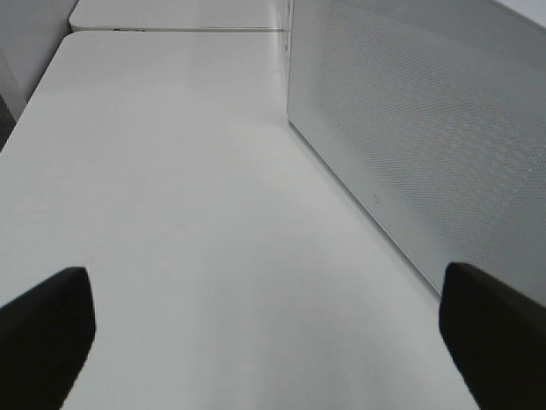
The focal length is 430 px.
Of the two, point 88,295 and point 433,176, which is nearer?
point 88,295

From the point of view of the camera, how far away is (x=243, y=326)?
384mm

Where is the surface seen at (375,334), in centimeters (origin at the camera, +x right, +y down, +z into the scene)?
(8.8, 11.1, 38.1)

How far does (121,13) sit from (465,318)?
0.761 m

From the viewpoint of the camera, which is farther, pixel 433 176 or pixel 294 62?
pixel 294 62

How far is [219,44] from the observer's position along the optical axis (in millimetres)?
662

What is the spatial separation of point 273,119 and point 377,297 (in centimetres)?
26.4

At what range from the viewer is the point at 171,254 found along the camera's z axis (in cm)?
43.0

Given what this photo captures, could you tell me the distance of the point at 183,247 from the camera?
435mm

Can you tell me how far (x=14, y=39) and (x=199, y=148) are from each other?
0.932ft

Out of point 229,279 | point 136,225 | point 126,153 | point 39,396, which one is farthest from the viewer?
point 126,153

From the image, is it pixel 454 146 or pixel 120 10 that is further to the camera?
pixel 120 10

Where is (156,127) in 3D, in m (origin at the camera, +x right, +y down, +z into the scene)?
(-0.148, -0.099, 0.545)

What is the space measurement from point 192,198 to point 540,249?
1.063ft

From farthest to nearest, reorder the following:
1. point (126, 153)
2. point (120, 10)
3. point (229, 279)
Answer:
point (120, 10)
point (126, 153)
point (229, 279)

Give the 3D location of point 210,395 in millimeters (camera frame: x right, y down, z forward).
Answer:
(-49, 149, 350)

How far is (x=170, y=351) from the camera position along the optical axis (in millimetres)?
371

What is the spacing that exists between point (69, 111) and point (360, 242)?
1.339 feet

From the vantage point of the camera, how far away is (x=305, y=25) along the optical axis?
0.426 meters

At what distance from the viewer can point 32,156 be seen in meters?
0.513

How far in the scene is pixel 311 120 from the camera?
0.490m

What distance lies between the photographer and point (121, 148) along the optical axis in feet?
1.711

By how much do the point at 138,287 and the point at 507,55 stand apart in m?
0.344
